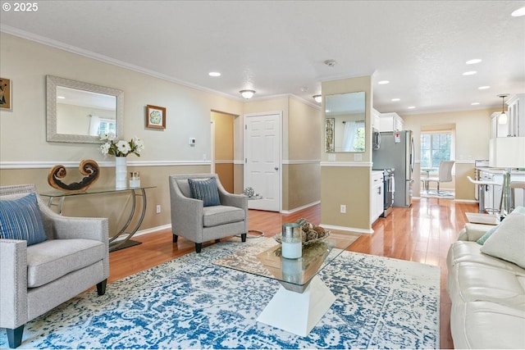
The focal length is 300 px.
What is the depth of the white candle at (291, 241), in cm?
189.6
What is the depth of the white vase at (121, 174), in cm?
360.5
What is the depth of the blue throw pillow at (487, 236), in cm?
212.5
